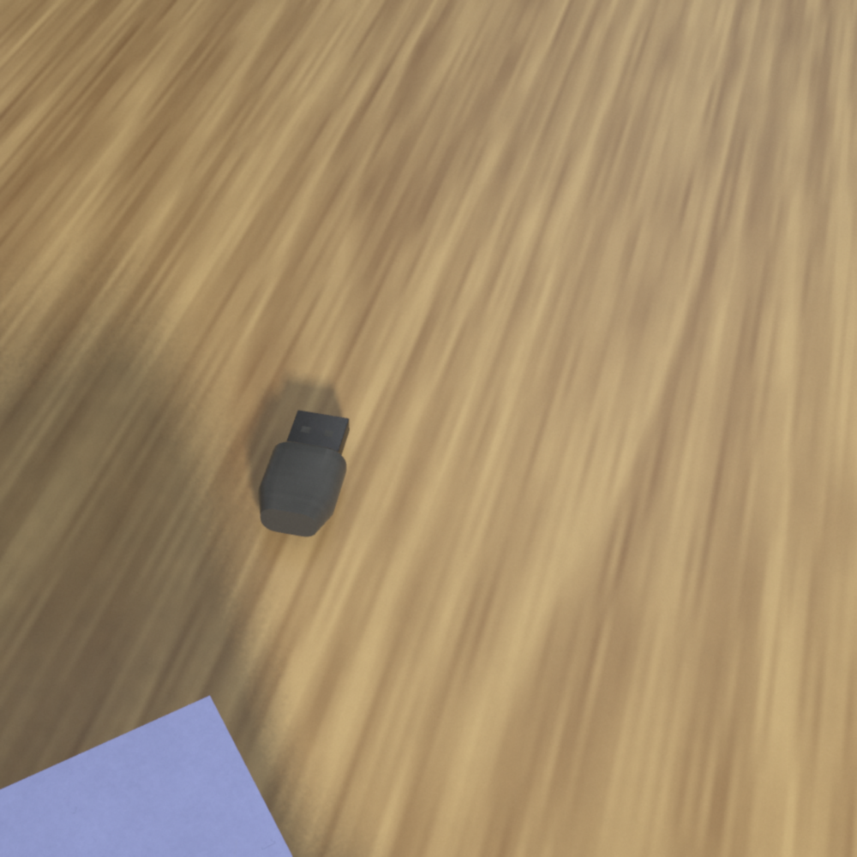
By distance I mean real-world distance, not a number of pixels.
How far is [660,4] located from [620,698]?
268 millimetres

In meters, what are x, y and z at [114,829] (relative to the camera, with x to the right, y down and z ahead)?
(-0.040, 0.052, 0.167)

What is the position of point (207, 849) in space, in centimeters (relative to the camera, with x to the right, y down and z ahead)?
(-2.8, 5.4, 16.6)

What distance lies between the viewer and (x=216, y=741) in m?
0.18

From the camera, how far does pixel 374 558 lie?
0.28 meters

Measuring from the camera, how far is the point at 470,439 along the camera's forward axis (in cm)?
29.8

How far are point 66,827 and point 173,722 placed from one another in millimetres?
19

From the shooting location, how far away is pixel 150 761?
17.4 cm

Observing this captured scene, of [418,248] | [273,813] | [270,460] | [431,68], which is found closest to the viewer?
[273,813]

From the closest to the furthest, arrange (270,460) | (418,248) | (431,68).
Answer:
(270,460)
(418,248)
(431,68)

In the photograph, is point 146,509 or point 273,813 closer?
point 273,813

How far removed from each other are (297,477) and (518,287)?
91mm

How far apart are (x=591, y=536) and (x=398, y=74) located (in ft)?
0.60

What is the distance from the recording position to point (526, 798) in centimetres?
23.8

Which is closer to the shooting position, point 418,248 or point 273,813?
point 273,813

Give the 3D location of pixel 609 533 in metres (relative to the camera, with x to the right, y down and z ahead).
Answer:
(0.039, 0.023, 0.281)

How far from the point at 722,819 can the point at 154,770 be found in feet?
0.37

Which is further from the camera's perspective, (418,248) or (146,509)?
(418,248)

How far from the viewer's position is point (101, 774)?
0.566 feet

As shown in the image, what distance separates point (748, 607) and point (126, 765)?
143mm

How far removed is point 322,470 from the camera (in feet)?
0.91

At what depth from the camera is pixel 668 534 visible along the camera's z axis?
0.923ft

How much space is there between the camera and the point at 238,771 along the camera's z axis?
173 millimetres
